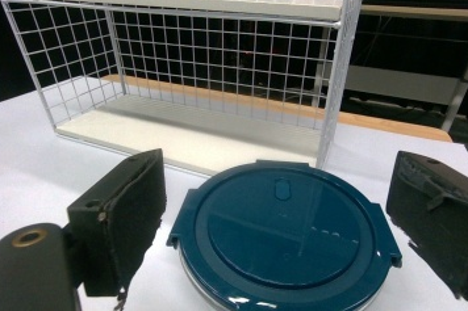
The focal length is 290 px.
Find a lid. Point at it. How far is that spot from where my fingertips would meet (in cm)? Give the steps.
Where the fingertips would meet: pixel (270, 169), depth: about 11.2 cm
Lid: pixel (281, 235), depth: about 19.2 cm
Forward = object depth - fingertip depth = 19.2 - 11.2 = 8.0 cm
Right of the fingertips: about 1.4 cm
Down from the fingertips: about 4.9 cm
Distance = sqrt(forward^2 + right^2 + down^2) = sqrt(8.0^2 + 1.4^2 + 4.9^2) = 9.5 cm
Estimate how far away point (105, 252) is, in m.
0.07
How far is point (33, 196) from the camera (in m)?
0.32
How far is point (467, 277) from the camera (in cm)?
6.4
